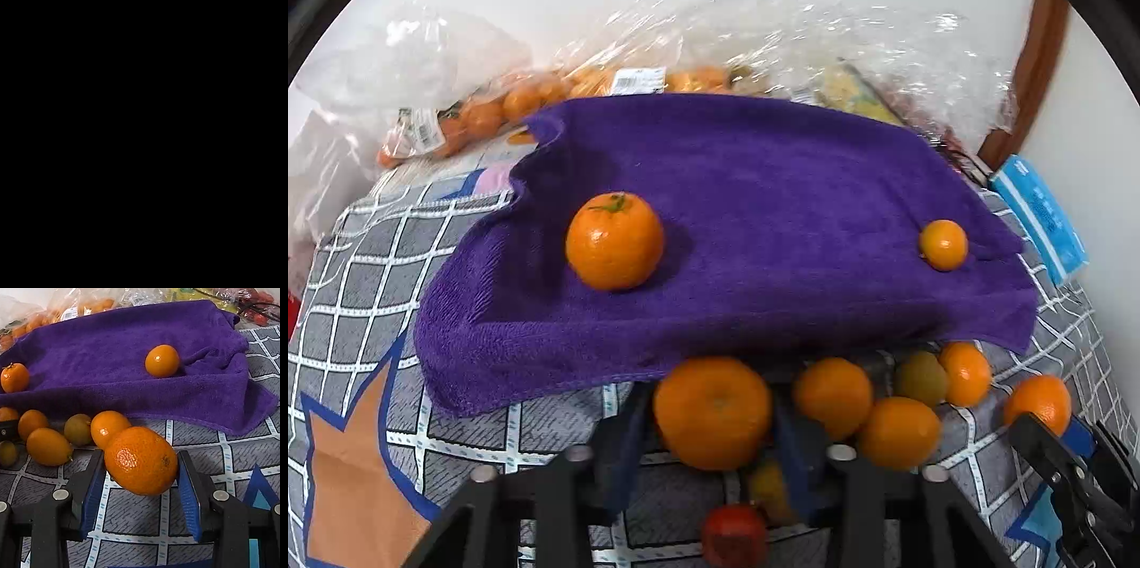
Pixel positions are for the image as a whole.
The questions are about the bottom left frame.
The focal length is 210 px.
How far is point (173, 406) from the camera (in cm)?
16.4
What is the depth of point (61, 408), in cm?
18.6
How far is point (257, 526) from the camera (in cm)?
6.0
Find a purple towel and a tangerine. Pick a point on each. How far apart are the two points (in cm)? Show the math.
Purple towel: pixel (103, 362), depth ~ 26.3 cm
Tangerine: pixel (141, 465), depth ~ 10.0 cm
Gap across the image ~ 9.6 cm
Depth gap = 26.3 - 10.0 = 16.3 cm
Straight-line distance = sqrt(gap across the image**2 + depth gap**2) = sqrt(9.6**2 + 16.3**2) = 18.9 cm
